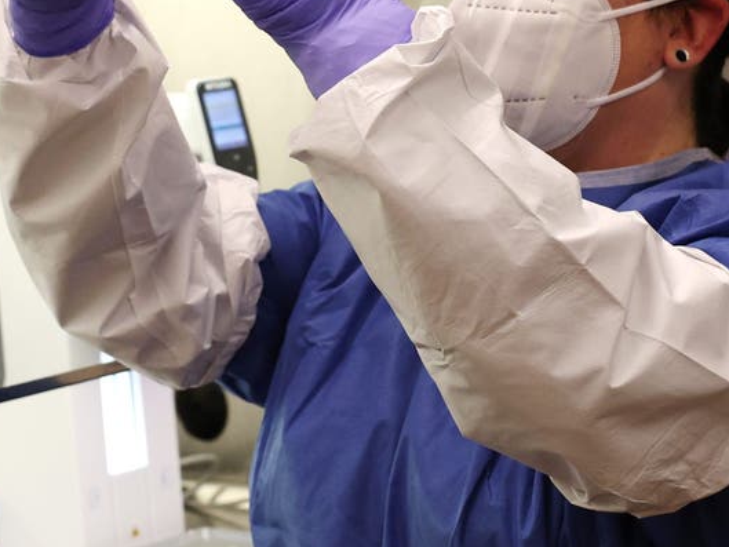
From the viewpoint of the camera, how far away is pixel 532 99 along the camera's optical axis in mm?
1172

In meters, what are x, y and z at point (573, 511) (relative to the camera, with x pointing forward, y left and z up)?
(1.11, -0.14, -0.16)

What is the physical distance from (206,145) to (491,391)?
44.2 inches

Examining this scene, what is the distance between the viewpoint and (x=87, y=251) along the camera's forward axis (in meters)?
1.32

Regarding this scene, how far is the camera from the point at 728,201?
114 cm

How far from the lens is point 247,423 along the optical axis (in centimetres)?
247

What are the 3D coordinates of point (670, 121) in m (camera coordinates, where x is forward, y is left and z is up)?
(1.31, -0.24, 0.12)

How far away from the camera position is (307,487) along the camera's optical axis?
4.17ft

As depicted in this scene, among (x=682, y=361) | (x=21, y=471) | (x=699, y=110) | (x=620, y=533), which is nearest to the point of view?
(x=682, y=361)

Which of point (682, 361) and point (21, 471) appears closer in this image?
point (682, 361)

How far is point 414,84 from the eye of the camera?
930mm

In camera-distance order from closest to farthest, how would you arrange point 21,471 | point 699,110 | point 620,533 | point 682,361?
1. point 682,361
2. point 620,533
3. point 699,110
4. point 21,471

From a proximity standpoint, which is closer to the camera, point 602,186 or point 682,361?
point 682,361

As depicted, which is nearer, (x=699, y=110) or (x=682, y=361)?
(x=682, y=361)

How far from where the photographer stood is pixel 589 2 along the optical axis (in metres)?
1.18

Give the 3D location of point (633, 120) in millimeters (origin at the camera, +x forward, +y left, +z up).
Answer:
(1275, -205, 117)

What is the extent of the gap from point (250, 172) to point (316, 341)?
718 mm

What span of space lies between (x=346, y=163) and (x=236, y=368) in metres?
0.55

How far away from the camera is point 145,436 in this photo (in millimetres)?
1998

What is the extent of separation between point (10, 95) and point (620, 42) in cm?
45

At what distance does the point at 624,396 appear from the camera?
0.91 metres

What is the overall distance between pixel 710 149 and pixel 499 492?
365 millimetres

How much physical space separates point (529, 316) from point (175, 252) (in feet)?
1.64
